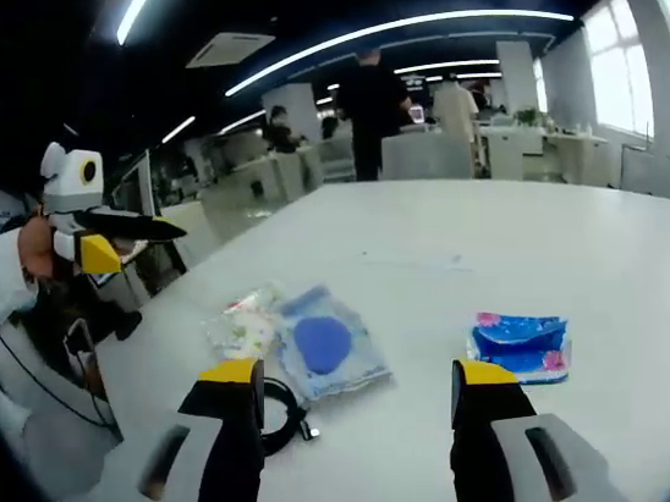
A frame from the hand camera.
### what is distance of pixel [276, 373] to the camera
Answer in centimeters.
32.3

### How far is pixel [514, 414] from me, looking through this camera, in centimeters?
5.2

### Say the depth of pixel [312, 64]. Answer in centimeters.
427.8

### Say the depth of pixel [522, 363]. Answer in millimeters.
222

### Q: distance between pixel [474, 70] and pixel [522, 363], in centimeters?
579.1

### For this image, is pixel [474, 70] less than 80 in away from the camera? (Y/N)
N

